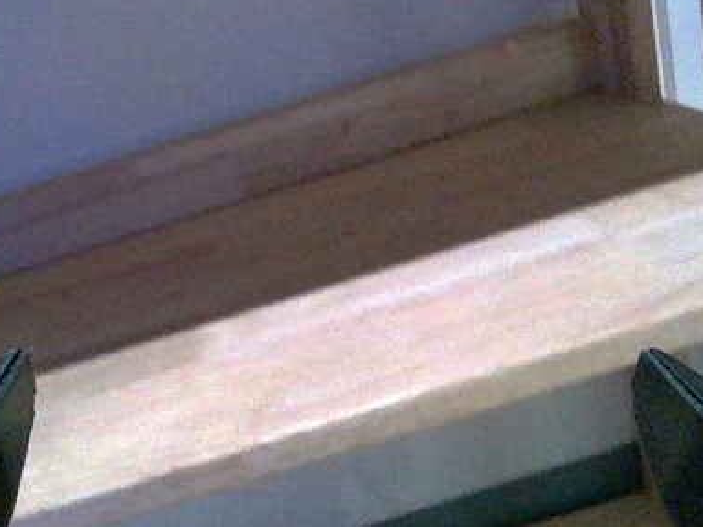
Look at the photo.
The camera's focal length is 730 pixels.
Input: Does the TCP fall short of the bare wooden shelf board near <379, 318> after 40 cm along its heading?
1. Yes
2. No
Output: 2. No
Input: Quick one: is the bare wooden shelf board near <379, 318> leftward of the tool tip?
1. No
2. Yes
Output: 1. No
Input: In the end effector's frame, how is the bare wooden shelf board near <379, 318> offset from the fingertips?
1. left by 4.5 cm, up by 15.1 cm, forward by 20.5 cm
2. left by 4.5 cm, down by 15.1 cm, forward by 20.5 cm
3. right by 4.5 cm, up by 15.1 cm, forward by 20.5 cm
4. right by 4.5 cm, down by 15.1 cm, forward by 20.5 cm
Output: 4. right by 4.5 cm, down by 15.1 cm, forward by 20.5 cm
